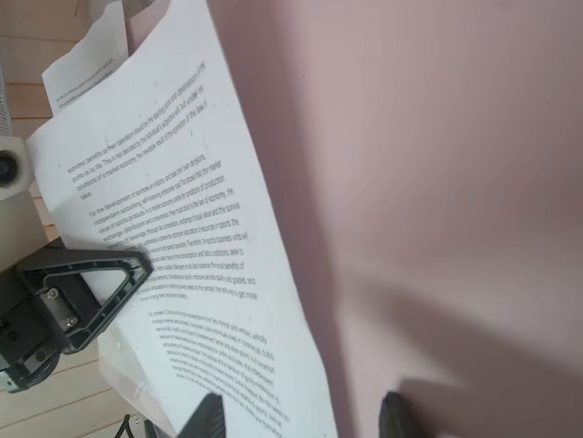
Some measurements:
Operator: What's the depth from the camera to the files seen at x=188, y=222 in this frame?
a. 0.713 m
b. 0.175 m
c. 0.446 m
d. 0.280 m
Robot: b
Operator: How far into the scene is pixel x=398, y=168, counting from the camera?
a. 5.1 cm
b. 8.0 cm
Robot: b
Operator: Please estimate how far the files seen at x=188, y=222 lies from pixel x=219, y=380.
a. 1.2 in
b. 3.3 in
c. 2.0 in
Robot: b
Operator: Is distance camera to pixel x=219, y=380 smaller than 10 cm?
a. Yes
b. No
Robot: b
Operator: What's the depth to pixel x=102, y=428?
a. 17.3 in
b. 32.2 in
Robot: b
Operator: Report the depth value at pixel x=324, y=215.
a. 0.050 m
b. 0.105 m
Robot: b
